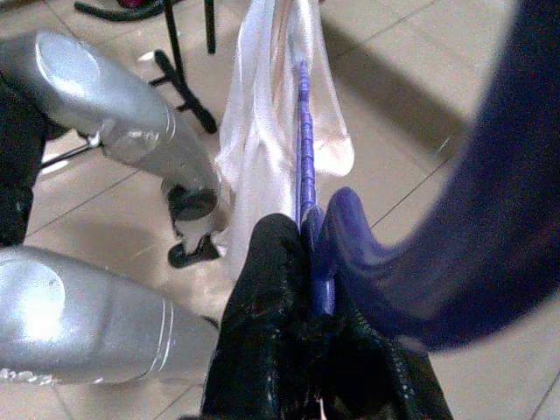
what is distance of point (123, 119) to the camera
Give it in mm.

roughly 360 millimeters

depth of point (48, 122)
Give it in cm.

roughly 32.6 centimeters

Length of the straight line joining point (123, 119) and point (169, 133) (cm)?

roughly 6.3 centimeters

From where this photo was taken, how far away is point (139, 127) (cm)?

roughly 37.7 centimeters

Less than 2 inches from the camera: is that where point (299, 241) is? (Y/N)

N

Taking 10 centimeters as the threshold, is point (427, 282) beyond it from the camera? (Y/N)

N

